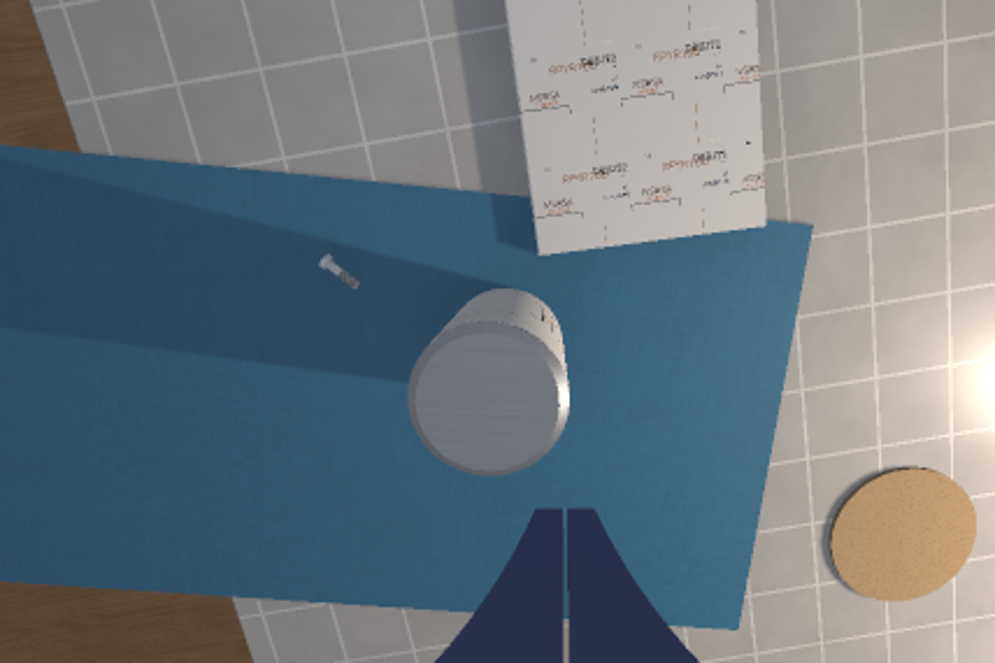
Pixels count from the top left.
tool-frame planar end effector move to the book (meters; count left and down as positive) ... (-0.036, -0.158)
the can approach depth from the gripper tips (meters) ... 0.102
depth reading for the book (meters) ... 0.316
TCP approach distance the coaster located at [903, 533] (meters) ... 0.228
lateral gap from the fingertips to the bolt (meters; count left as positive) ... 0.128
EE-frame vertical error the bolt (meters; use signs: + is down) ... -0.040
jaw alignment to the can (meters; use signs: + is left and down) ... (0.029, -0.006)
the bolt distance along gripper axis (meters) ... 0.216
